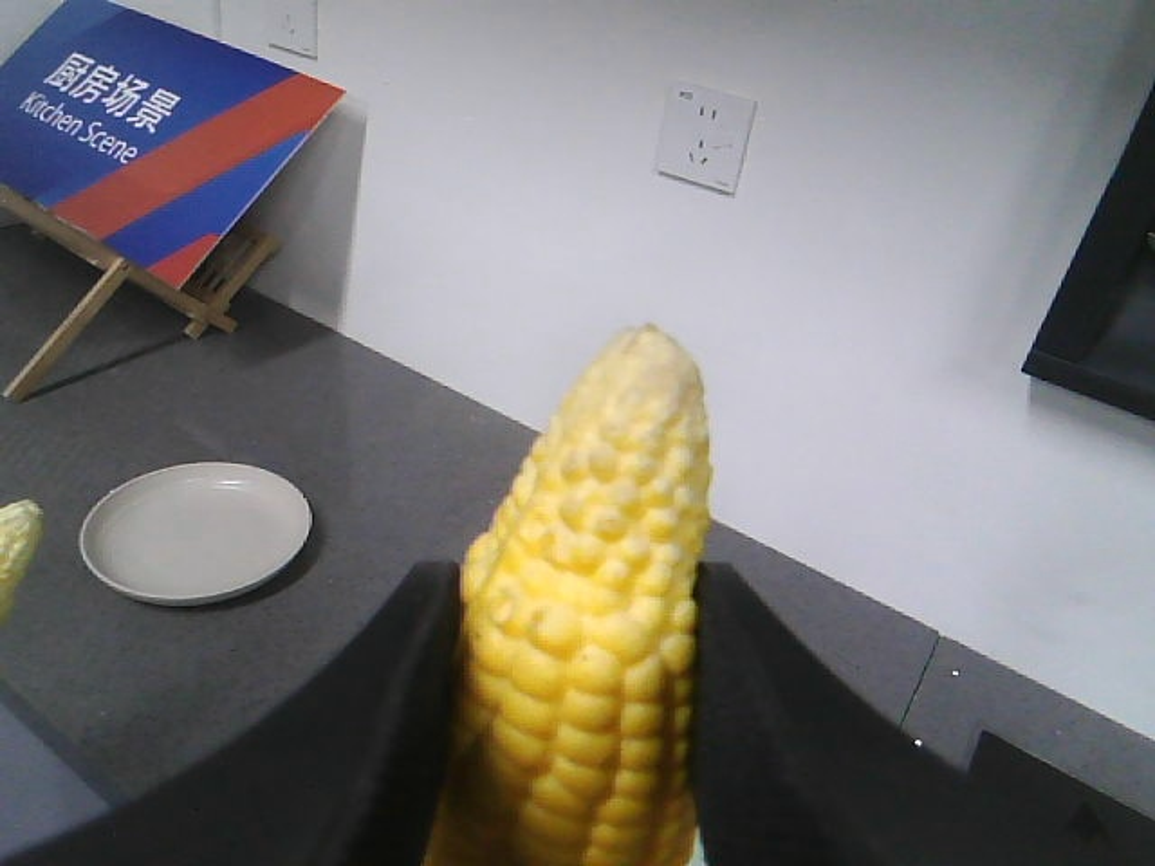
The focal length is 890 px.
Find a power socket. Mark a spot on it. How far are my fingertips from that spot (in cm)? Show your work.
Where the fingertips would meet: pixel (579, 632), depth ≈ 12.0 cm
Power socket: pixel (708, 125), depth ≈ 85.7 cm
Ahead = object depth - fingertip depth = 85.7 - 12.0 = 73.7 cm
Right of the fingertips ≈ 12.4 cm
Down from the fingertips ≈ -30.3 cm
Straight-line distance = √(ahead² + right² + down²) = √(73.7² + 12.4² + (-30.3)²) = 80.6 cm
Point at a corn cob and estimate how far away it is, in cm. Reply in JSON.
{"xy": [571, 726], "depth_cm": 9.1}
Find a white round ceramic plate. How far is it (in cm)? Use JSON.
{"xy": [190, 533], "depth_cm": 86.3}
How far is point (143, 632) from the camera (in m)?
0.759
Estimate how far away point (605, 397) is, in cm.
10.7
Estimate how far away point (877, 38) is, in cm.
75.3
